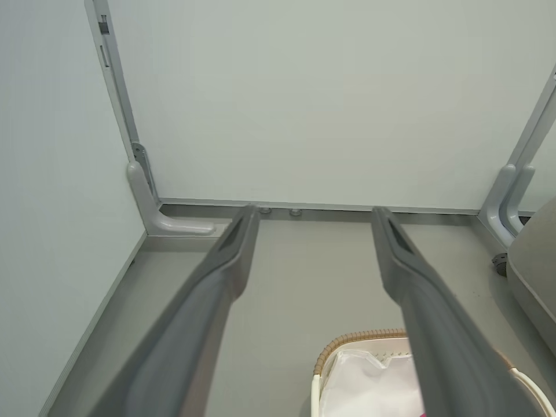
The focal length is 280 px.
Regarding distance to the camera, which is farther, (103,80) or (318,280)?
(318,280)

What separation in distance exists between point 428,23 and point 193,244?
2.591ft

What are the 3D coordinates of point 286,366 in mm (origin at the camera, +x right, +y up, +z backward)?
(17, -312, -540)

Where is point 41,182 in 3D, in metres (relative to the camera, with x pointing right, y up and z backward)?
(-0.323, 0.035, -0.406)

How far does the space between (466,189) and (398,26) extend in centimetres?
49.3

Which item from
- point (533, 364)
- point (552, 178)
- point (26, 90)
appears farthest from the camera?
point (552, 178)

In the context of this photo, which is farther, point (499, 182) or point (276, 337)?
point (499, 182)

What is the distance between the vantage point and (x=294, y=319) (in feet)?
2.044

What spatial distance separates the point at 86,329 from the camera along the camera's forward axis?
49.9cm

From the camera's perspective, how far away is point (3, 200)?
1.139ft

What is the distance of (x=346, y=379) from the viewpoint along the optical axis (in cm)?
43.2

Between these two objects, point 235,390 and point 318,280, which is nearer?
point 235,390

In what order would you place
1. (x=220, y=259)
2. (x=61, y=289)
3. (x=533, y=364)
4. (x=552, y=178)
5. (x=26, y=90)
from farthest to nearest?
(x=552, y=178), (x=533, y=364), (x=61, y=289), (x=26, y=90), (x=220, y=259)

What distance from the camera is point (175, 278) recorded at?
723 millimetres

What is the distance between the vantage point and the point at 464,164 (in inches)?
29.23

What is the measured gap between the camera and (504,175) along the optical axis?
739 millimetres

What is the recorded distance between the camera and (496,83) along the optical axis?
2.041 ft

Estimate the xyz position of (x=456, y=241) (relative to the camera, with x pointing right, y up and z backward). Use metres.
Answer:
(0.559, -0.103, -0.822)

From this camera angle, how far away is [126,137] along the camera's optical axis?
64.1 centimetres

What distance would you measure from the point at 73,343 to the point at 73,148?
31.4 centimetres

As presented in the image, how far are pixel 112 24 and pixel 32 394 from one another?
0.679 m

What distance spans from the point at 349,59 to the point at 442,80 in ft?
0.750
